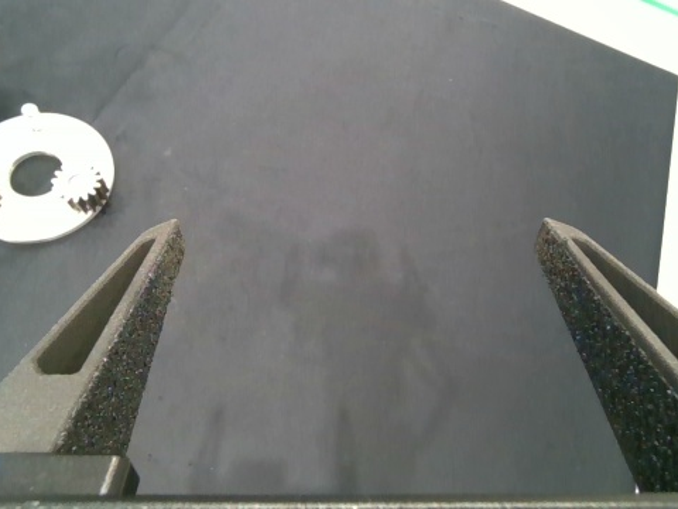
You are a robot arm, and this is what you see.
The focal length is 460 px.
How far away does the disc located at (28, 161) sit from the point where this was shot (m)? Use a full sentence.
The disc located at (28, 161) has a depth from the camera of 0.434 metres.

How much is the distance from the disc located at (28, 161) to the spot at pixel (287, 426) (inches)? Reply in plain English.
Straight-line distance, the disc located at (28, 161) to the spot at pixel (287, 426): 14.0 inches.

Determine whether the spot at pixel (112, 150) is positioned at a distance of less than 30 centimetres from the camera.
no

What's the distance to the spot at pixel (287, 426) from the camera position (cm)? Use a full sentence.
The distance between the lens and the spot at pixel (287, 426) is 38.6 centimetres.

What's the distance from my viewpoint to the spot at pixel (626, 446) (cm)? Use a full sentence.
Seen from the camera, the spot at pixel (626, 446) lies at a depth of 9.0 centimetres.

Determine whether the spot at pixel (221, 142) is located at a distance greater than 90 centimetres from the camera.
no

